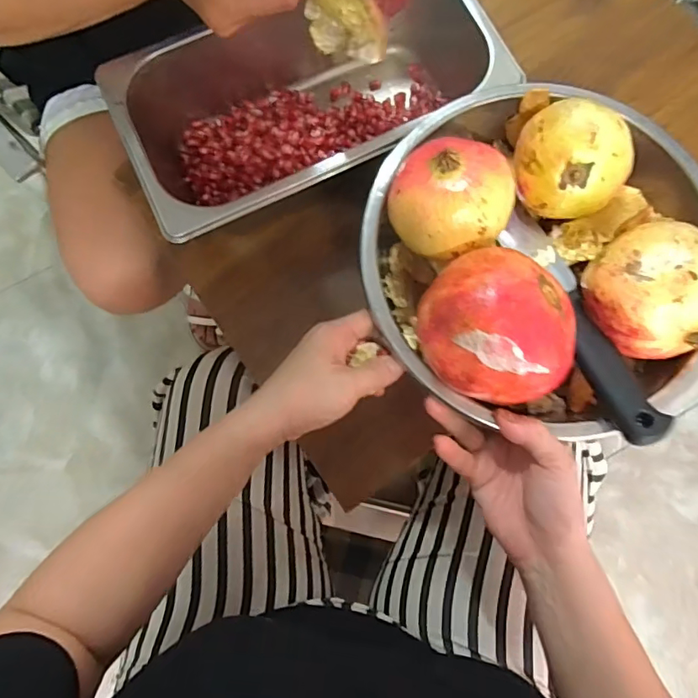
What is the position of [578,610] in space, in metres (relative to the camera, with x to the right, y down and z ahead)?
(0.142, 0.160, 0.330)

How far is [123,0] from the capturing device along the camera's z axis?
351 mm

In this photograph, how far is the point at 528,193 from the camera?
1.266 ft

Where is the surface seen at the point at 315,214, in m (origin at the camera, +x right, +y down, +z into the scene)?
(-0.032, -0.131, 0.480)

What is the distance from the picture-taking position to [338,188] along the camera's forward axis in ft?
1.570

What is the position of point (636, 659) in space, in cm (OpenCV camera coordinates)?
(17.5, 18.7, 32.7)

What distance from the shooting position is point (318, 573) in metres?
0.524

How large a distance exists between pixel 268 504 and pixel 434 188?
0.322m

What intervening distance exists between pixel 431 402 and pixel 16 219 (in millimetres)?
937

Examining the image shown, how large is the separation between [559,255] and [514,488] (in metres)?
0.180

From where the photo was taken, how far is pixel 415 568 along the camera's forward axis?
0.495 meters

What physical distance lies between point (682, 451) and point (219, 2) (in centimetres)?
94.6

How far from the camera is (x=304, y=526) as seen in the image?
0.516 meters

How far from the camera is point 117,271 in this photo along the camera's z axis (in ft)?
1.727

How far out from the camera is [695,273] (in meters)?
0.322

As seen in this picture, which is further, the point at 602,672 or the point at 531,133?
the point at 531,133

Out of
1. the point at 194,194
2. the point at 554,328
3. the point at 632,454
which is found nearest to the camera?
the point at 554,328

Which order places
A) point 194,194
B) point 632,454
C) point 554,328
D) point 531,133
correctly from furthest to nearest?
1. point 632,454
2. point 194,194
3. point 531,133
4. point 554,328

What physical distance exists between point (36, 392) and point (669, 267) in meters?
1.032

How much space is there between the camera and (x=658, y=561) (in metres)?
0.880

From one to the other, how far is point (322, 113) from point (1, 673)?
1.593 feet

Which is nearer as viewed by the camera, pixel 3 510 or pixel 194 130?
pixel 194 130
